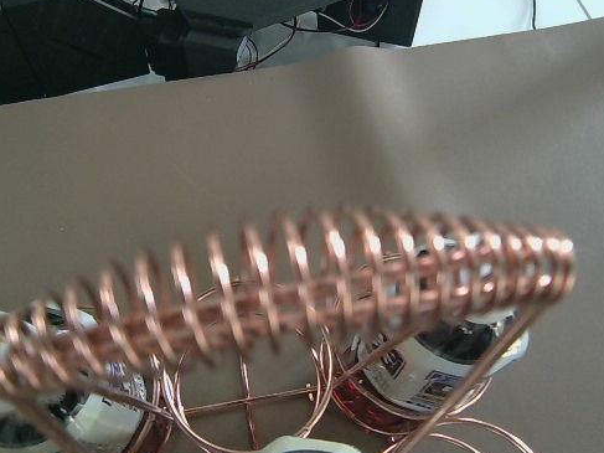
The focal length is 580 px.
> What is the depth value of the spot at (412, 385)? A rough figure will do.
roughly 282 mm
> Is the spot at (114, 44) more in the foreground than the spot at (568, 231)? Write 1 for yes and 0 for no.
0
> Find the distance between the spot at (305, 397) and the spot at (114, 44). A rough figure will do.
roughly 366 mm
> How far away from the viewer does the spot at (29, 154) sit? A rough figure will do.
roughly 451 mm
